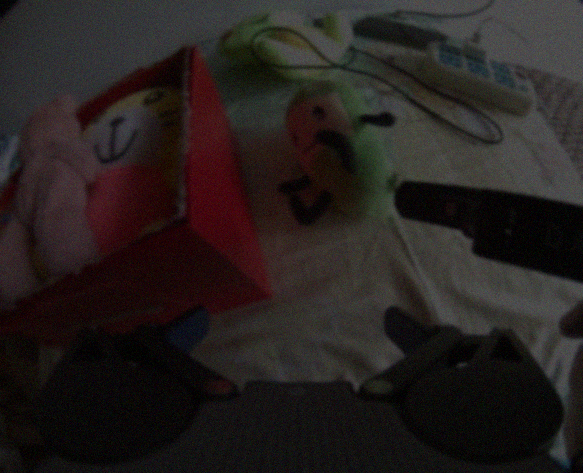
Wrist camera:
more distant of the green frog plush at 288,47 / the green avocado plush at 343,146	The green frog plush
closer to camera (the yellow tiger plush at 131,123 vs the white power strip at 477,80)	The yellow tiger plush
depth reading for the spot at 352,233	223 mm
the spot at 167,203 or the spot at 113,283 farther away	The spot at 167,203
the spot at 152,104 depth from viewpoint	157 mm
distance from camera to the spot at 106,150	143 mm
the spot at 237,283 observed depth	163 mm
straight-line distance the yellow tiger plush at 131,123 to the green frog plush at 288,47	206 mm
